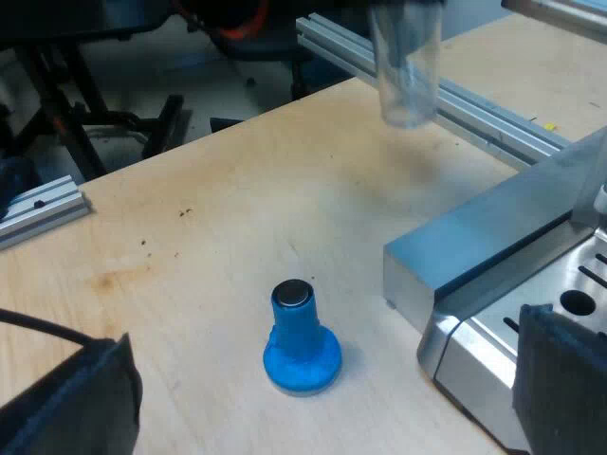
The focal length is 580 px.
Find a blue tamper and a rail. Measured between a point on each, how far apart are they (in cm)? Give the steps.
Blue tamper: at (300, 337), depth: about 34.6 cm
Rail: at (493, 110), depth: about 53.3 cm
Gap across the image: about 24.7 cm
Depth gap = 53.3 - 34.6 = 18.7 cm
Total distance = sqrt(gap across the image^2 + depth gap^2) = sqrt(24.7^2 + 18.7^2) = 31.0 cm
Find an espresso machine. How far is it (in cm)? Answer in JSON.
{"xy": [493, 255], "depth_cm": 37.1}
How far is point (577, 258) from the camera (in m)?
0.355
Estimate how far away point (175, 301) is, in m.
0.434
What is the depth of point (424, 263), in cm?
37.1
